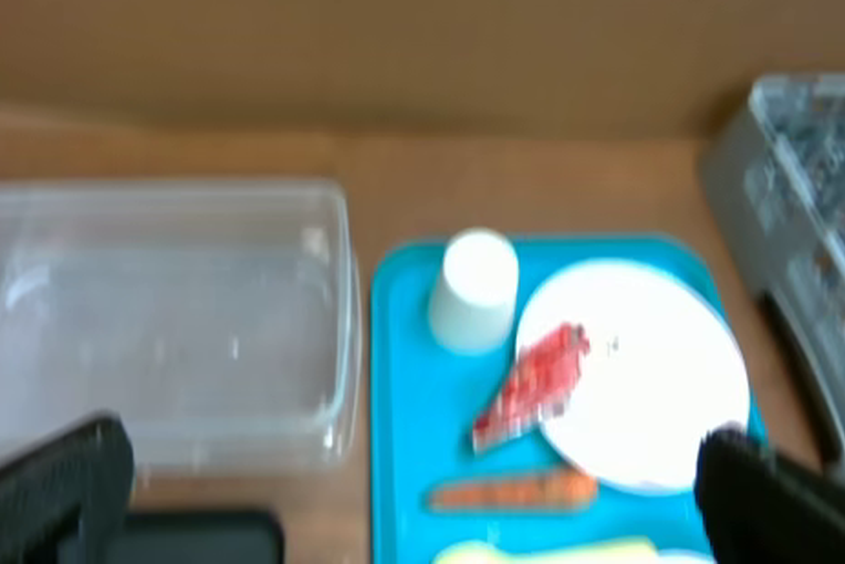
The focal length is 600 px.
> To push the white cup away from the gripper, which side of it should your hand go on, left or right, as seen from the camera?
Left
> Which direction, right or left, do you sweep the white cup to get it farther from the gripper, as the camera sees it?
Right
